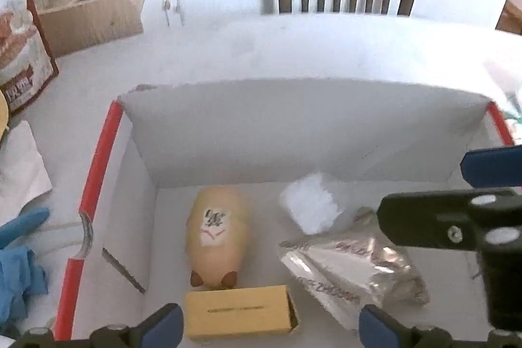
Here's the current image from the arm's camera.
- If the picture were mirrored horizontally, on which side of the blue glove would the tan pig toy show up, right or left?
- left
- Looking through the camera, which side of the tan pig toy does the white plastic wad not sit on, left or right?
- left
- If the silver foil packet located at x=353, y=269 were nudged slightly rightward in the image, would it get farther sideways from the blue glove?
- yes
